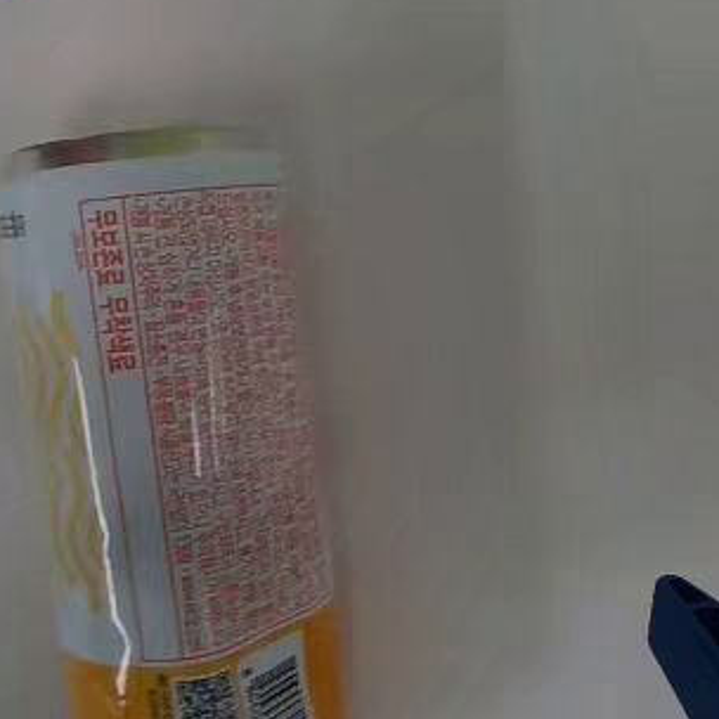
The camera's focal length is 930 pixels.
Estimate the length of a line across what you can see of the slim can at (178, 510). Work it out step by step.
Real span ≈ 5.0 cm
Edges: (51, 529), (325, 489)
Span in the image = √((325 − 51)² + (529 − 489)²) = 277 px
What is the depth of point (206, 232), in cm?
14.9
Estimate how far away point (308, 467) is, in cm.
16.9
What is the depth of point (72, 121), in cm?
19.9
